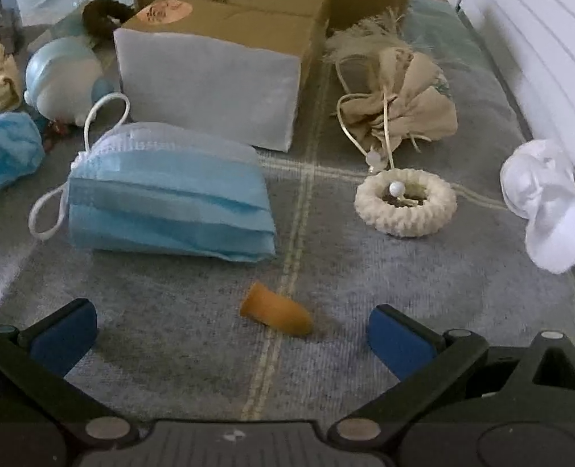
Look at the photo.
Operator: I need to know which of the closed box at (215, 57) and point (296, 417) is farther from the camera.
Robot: closed box at (215, 57)
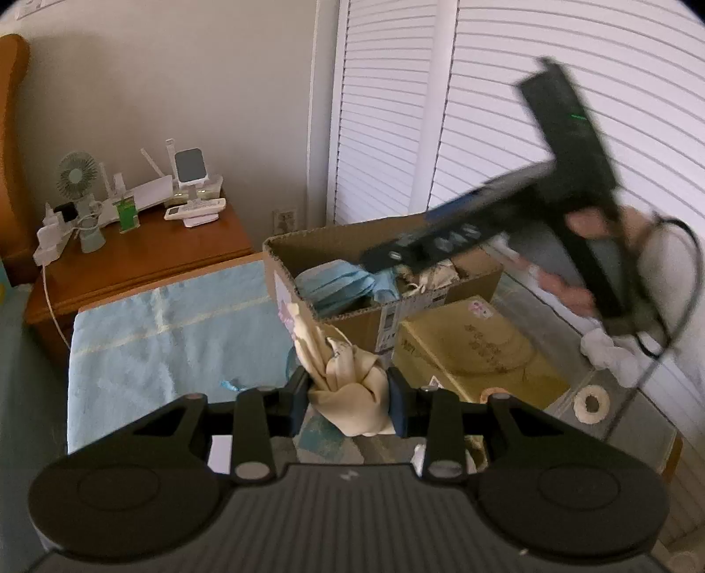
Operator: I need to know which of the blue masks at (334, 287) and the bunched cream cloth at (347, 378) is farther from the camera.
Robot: blue masks
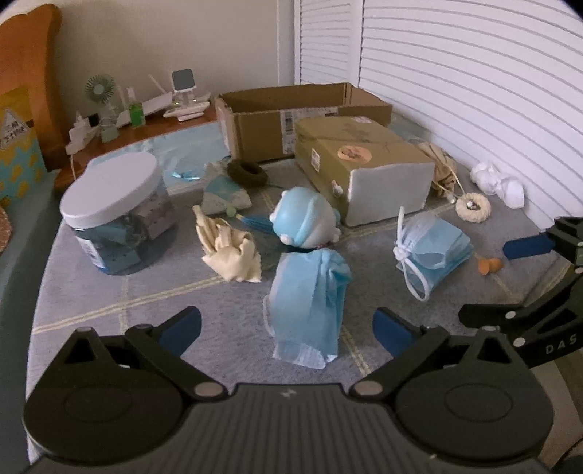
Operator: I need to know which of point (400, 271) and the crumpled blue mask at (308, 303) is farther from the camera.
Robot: point (400, 271)
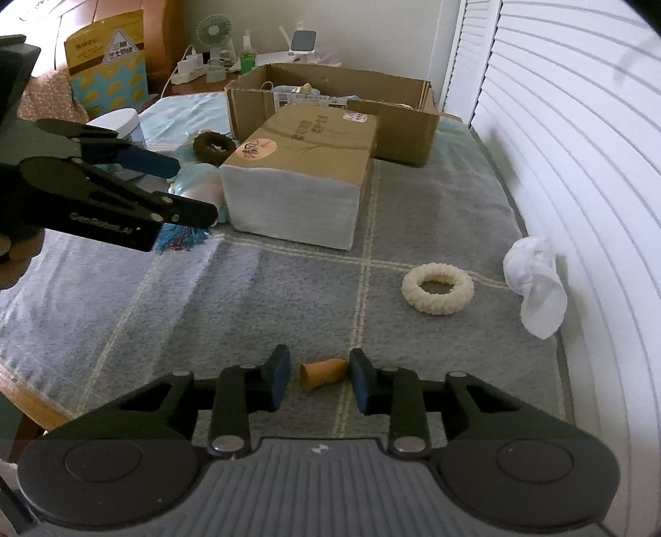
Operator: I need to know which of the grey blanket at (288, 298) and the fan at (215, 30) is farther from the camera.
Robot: fan
